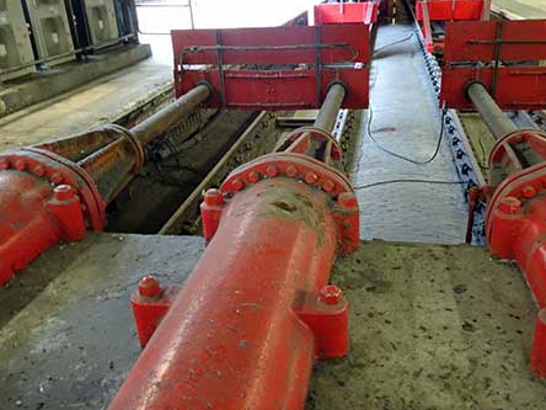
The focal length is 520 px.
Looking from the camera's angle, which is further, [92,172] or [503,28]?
[503,28]

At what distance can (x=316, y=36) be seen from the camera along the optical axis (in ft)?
14.3

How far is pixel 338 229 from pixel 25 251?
4.56ft

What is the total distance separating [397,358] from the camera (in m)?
1.67

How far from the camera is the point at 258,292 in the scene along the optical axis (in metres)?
1.43

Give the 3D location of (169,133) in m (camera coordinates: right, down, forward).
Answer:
(-1.11, -0.77, 5.68)

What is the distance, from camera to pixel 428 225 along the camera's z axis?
4.27 metres

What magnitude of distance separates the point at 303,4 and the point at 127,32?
963 cm

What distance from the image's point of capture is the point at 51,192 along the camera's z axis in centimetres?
251

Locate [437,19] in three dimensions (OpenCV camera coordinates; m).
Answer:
(3.96, -4.47, 12.36)

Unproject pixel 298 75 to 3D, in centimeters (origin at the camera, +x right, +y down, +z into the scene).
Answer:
(22, -113, 454)

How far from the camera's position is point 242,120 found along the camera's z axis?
7.81 m

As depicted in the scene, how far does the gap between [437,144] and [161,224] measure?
10.7ft

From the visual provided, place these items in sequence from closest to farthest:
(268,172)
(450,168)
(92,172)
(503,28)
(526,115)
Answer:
(268,172)
(92,172)
(503,28)
(450,168)
(526,115)

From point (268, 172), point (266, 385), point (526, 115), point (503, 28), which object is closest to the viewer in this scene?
point (266, 385)

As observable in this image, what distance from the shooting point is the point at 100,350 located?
1.88 meters

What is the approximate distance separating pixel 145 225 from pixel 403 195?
238 cm

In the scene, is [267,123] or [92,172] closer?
[92,172]

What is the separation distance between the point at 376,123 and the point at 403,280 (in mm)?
5143

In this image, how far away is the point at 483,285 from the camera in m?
2.01

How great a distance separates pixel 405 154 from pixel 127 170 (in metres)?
3.52

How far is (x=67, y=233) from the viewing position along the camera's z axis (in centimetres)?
260
